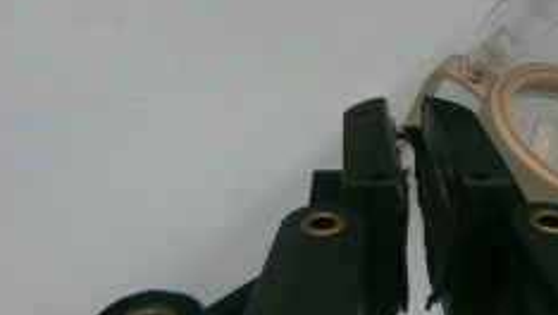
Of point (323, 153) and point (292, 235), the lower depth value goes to point (292, 235).
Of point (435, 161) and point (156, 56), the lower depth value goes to point (435, 161).
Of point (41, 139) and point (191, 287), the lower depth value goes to point (191, 287).
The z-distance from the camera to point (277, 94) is 0.32 m.
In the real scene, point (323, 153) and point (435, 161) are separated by 0.20 m, point to point.
